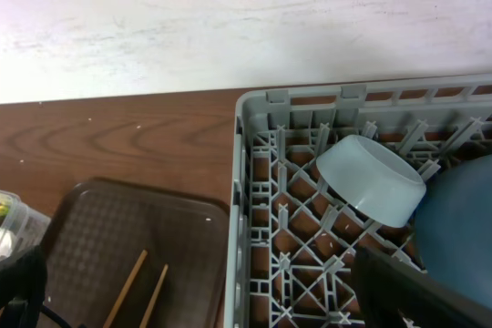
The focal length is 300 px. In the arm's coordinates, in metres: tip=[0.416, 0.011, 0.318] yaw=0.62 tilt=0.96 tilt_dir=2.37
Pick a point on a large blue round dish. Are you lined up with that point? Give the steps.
Large blue round dish: at (456, 209)
Where the gripper would land if lowered straight down: (264, 313)
Gap right in the picture ≈ 0.202 m
Gap up in the picture ≈ 0.089 m
Picture right, in the arm's axes = (cos(yaw), sin(yaw)) = (cos(0.62), sin(0.62)) = (0.814, 0.581)
Picture up, in the arm's axes = (-sin(yaw), cos(yaw)) = (-0.581, 0.814)
Move = gap right × picture right + gap up × picture up = 0.202 × (0.814, 0.581) + 0.089 × (-0.581, 0.814) = (0.113, 0.190) m
New position = tip + move = (0.416, 0.011) + (0.113, 0.190) = (0.529, 0.201) m
Distance to move = √(0.113² + 0.190²) = 0.221 m
Lined up (within 0.02 m)? 0.221 ≥ 0.02, so no
